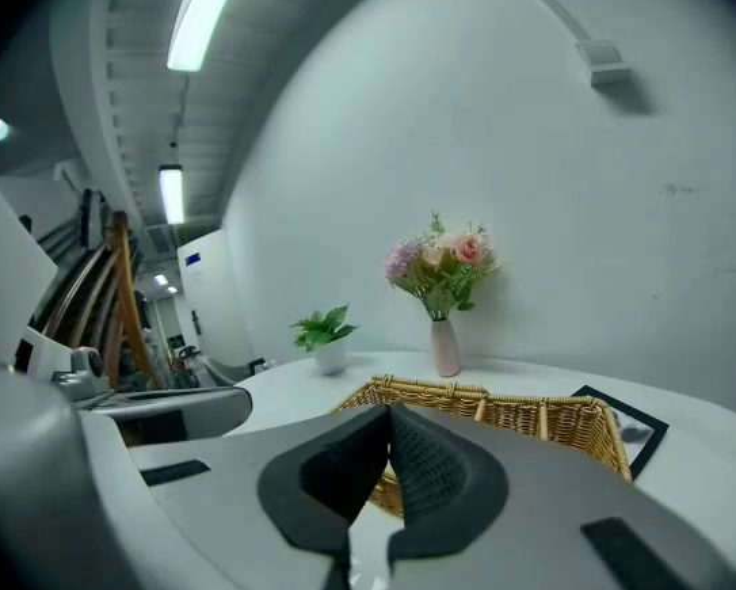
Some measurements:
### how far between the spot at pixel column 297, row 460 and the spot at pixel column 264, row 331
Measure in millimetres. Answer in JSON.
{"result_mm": 1973}

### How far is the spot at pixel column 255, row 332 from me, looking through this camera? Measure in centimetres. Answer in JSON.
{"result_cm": 210.6}

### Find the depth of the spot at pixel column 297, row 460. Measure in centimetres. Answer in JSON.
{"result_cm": 5.0}

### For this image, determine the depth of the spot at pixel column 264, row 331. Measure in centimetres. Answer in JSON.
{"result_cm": 177.3}

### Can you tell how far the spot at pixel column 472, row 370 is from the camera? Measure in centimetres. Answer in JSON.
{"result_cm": 41.2}

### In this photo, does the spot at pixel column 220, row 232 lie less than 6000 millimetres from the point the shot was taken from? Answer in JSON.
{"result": true}

